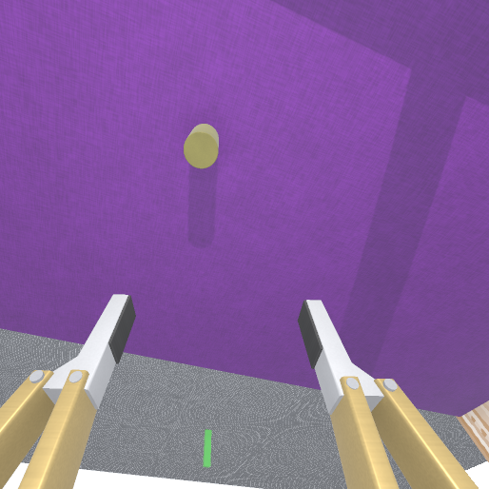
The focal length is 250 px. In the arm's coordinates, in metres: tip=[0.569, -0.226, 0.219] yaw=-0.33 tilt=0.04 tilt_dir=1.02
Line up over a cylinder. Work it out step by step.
Cylinder: pixel (202, 146)
Spot straight below the gripper: (219, 170)
Error right in the picture ≈ -0.021 m
Error up in the picture ≈ 0.046 m
Picture right, in the arm's axes = (cos(yaw), sin(yaw)) = (cos(-0.33), sin(-0.33)) = (0.946, -0.324)
Picture up, in the arm's axes = (-sin(yaw), cos(yaw)) = (0.324, 0.946)
Move = error right · picture right + error up · picture up = -0.021 · (0.946, -0.324) + 0.046 · (0.324, 0.946) = (-0.005, 0.050) m
Target = tip + move = (0.569, -0.226) + (-0.005, 0.050) = (0.564, -0.176) m
Distance to move = √((-0.005)² + 0.050²) = 0.050 m
Lined up to begin with (within 0.02 m)? 0.050 ≥ 0.02, so no
